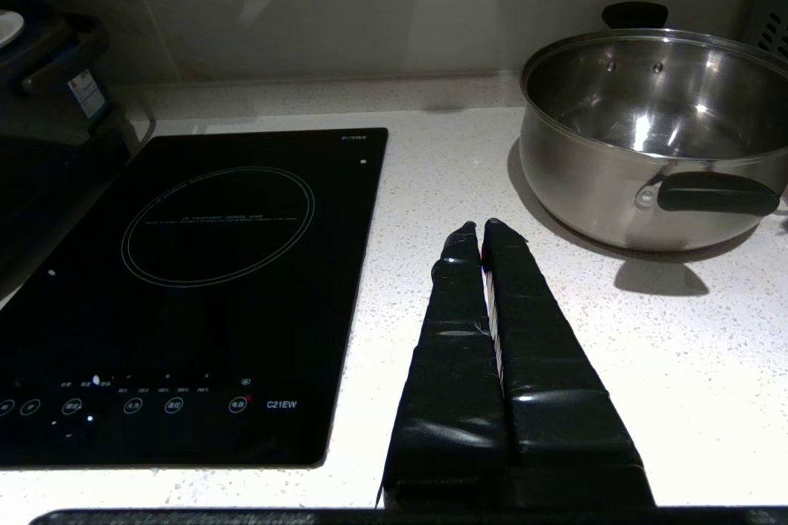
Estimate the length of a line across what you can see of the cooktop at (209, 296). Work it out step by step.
True size ≈ 29.6 cm
Endpoints: (12, 298), (355, 296)
Size in the image = √((355 - 12)² + (298 - 296)²) = 343 px
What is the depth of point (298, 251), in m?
0.433
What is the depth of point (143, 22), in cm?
56.5
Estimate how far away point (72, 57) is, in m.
0.447
